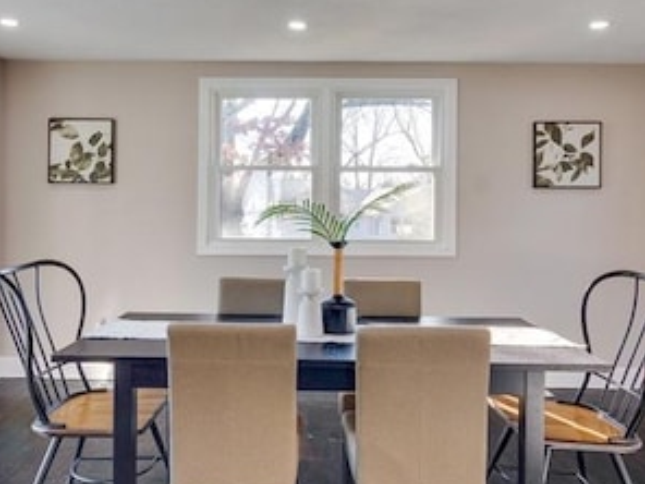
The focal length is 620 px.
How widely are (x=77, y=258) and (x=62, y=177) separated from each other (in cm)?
60

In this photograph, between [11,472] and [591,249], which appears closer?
[11,472]

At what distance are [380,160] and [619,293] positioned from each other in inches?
79.0

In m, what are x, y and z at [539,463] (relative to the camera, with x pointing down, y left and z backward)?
(0.76, -0.74, -2.25)

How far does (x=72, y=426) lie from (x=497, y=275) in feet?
10.5

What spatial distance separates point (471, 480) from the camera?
205 cm

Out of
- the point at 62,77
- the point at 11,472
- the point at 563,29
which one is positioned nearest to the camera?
the point at 11,472

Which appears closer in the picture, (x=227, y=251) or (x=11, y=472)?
(x=11, y=472)

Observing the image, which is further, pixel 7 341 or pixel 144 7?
pixel 7 341

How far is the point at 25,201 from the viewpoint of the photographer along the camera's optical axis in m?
4.42

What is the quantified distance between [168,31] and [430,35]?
1.61m

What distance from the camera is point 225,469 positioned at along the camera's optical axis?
79.9 inches

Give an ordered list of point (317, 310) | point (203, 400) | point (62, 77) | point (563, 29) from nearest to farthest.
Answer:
point (203, 400)
point (317, 310)
point (563, 29)
point (62, 77)

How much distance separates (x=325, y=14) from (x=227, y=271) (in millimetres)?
2040

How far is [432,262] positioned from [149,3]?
2.65 metres

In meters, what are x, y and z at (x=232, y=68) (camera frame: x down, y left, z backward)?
(-1.28, 0.67, -4.40)

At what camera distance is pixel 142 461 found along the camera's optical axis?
10.5 feet

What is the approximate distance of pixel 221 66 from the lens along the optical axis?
14.4 ft

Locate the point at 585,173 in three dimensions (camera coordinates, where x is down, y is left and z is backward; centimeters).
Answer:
(-52, -190, -458)

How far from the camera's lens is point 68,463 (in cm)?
320

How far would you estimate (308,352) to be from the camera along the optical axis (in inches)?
89.8

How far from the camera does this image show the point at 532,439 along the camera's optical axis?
7.31 feet

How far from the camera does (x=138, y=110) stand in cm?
441
